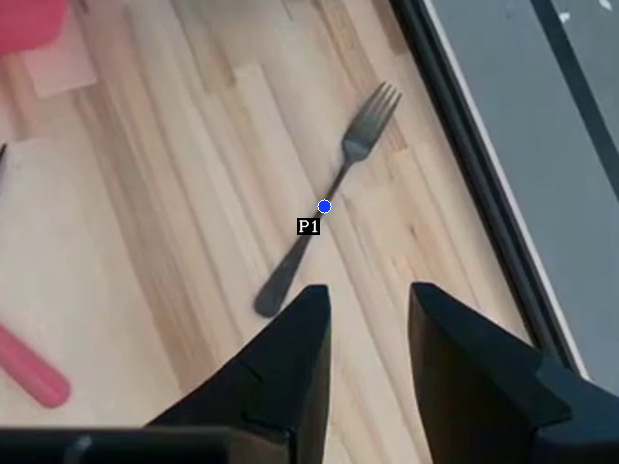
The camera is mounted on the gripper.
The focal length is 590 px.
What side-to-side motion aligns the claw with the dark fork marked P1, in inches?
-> left by 0.3 inches
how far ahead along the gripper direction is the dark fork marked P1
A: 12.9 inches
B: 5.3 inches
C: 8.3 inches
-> A
